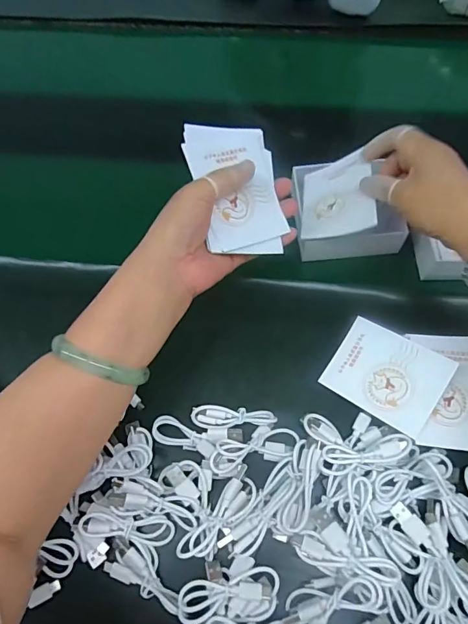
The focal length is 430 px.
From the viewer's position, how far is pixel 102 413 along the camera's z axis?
11.27 inches

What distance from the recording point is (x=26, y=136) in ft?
3.145

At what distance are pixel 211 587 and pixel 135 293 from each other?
21.4 centimetres

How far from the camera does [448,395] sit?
348 mm

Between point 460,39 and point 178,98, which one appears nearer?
point 460,39

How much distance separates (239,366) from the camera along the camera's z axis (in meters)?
0.391

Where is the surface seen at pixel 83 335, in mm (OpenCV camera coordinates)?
(-101, 16, 288)

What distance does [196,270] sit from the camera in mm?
321

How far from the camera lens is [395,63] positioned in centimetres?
64.9

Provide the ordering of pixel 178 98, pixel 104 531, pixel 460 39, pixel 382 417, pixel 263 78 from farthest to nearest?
pixel 178 98, pixel 263 78, pixel 460 39, pixel 382 417, pixel 104 531

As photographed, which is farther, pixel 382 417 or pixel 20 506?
pixel 382 417

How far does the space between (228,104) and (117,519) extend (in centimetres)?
82.6

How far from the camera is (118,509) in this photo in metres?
0.326

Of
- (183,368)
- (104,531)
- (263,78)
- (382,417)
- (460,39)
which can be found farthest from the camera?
(263,78)

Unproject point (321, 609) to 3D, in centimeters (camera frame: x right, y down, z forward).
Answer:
(5.9, 20.2, 29.1)

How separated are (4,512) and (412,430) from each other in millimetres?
286

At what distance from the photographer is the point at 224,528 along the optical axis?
0.322m

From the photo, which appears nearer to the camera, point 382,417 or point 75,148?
point 382,417

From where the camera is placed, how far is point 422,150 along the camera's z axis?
339 millimetres

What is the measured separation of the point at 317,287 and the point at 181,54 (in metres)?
0.673

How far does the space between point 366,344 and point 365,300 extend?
5.1 centimetres

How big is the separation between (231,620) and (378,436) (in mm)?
171

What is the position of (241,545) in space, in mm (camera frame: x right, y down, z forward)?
(5, 171, 313)
